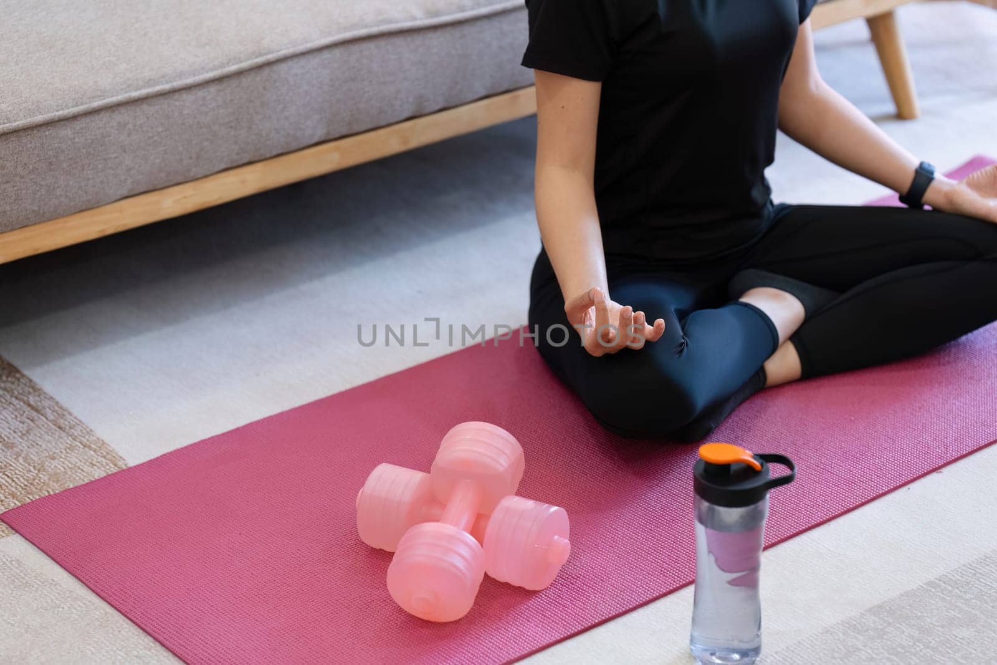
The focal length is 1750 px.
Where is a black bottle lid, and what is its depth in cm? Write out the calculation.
Position in the image: (737, 475)
Edges: (693, 475), (796, 475)
Apparent size = 796 - 693 = 103 px
Actual size ≈ 8.8 cm
Depth = focal length * actual size / apparent size = 1750 * 8.8 / 103 = 149.5 cm
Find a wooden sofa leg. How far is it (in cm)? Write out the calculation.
Position in the image: (895, 63)
Edges: (880, 14), (911, 119)
Apparent size = sqrt((911 - 880)^2 + (119 - 14)^2) = 109 px
Actual size ≈ 17.6 cm
Depth = focal length * actual size / apparent size = 1750 * 17.6 / 109 = 282.6 cm
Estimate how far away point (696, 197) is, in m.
1.97
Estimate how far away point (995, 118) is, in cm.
279.7
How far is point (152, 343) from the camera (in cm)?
219.5
